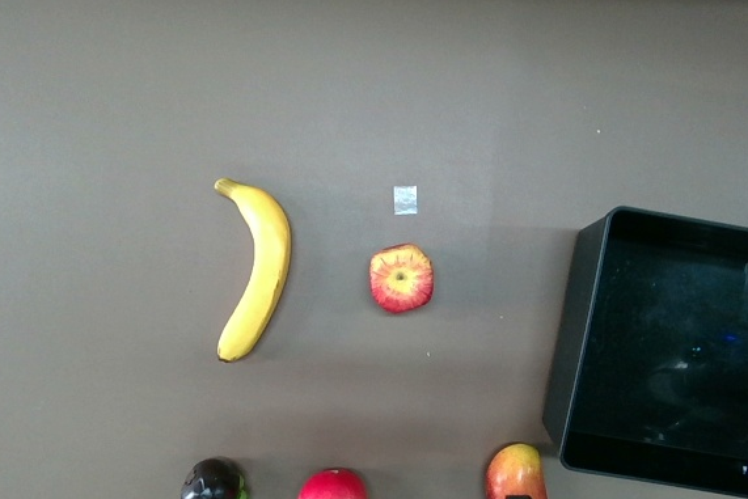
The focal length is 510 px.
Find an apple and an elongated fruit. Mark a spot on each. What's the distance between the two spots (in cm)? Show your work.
Apple: at (400, 269), depth: about 49.0 cm
Elongated fruit: at (515, 472), depth: about 53.1 cm
Gap across the image: about 24.2 cm
Depth gap = 53.1 - 49.0 = 4.1 cm
Total distance = sqrt(gap across the image^2 + depth gap^2) = sqrt(24.2^2 + 4.1^2) = 24.5 cm
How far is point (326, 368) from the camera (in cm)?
56.0
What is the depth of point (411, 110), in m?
0.529
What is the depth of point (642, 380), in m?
0.560
